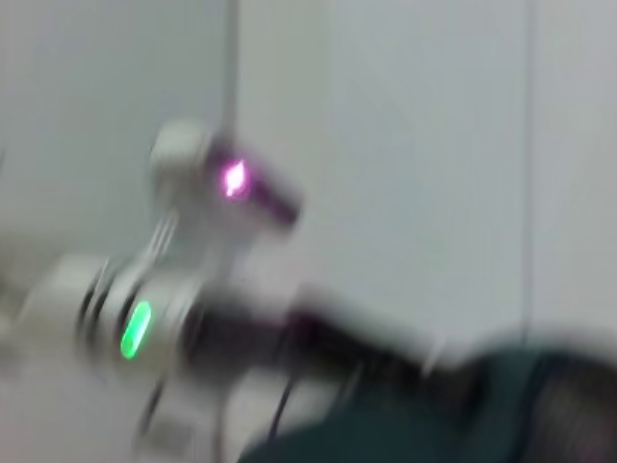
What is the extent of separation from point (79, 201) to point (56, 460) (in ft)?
1.256

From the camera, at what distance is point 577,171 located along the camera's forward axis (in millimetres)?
728

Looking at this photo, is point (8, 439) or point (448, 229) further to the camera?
point (8, 439)

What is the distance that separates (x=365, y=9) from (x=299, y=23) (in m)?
0.195

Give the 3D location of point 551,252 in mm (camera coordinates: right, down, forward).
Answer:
(197, 17, 757)

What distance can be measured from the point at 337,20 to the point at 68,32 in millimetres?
453

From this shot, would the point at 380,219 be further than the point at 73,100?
No

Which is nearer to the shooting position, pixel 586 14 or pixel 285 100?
pixel 586 14

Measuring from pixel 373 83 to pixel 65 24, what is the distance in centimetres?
54.4

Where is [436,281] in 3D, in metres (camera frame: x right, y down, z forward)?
(0.125, 0.048, 0.898)

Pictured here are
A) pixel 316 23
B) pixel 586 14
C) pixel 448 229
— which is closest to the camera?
pixel 586 14

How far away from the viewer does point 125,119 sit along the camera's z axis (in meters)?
1.339

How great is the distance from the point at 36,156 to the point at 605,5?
867 millimetres

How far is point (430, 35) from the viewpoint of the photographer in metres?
0.894

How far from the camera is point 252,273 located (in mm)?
1341

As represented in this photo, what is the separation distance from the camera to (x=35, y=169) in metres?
1.305

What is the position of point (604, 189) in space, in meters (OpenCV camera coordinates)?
(0.223, -0.032, 0.705)

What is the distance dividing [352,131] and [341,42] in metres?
0.108

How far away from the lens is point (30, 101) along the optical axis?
129.8 centimetres

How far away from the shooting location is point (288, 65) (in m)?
1.215

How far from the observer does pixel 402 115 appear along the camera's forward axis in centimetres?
94.4

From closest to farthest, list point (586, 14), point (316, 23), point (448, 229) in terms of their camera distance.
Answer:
point (586, 14) < point (448, 229) < point (316, 23)

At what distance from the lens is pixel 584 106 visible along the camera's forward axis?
71.9 centimetres
